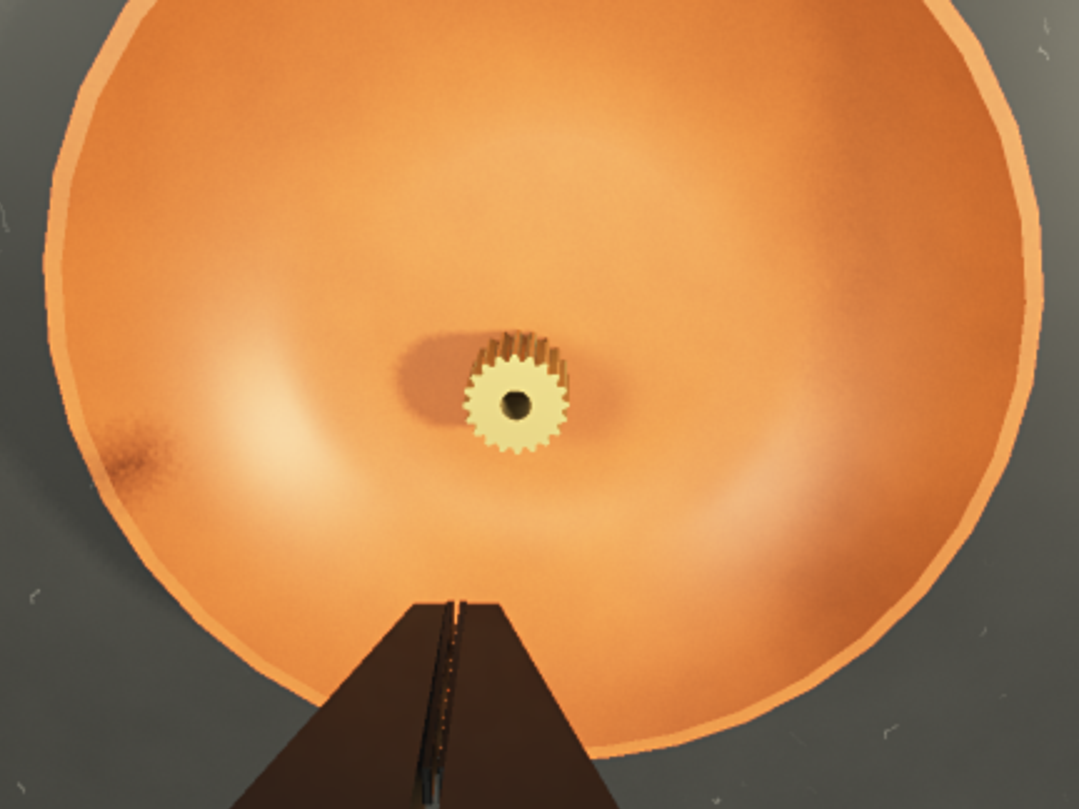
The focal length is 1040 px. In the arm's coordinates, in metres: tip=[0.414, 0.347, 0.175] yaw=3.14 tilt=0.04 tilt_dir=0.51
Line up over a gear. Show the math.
Gear: at (515, 410)
Going straight down, the gripper lands at: (496, 414)
Offset right in the image ≈ 0.003 m
Offset up in the image ≈ -0.001 m
Image right, in the arm's axes = (cos(yaw), sin(yaw)) = (cos(3.14), sin(3.14)) = (-1.000, 0.002)
Image up, in the arm's axes = (-sin(yaw), cos(yaw)) = (-0.002, -1.000)
Move = offset right × image right + offset up × image up = 0.003 × (-1.000, 0.002) + (-0.001) × (-0.002, -1.000) = (-0.003, 0.001) m
New position = tip + move = (0.414, 0.347) + (-0.003, 0.001) = (0.411, 0.348) m
Length of the move = √((-0.003)² + 0.001²) = 0.003 m
Lined up already (within 0.02 m)? 0.003 < 0.02, so yes
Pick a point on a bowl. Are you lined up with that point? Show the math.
Bowl: at (608, 208)
Going straight down, the gripper lands at: (496, 414)
Offset right in the image ≈ 0.022 m
Offset up in the image ≈ 0.038 m
Image right, in the arm's axes = (cos(yaw), sin(yaw)) = (cos(3.14), sin(3.14)) = (-1.000, 0.002)
Image up, in the arm's axes = (-sin(yaw), cos(yaw)) = (-0.002, -1.000)
Move = offset right × image right + offset up × image up = 0.022 × (-1.000, 0.002) + 0.038 × (-0.002, -1.000) = (-0.022, -0.038) m
New position = tip + move = (0.414, 0.347) + (-0.022, -0.038) = (0.392, 0.309) m
Length of the move = √((-0.022)² + (-0.038)²) = 0.044 m
Lined up (within 0.02 m)? 0.044 ≥ 0.02, so no
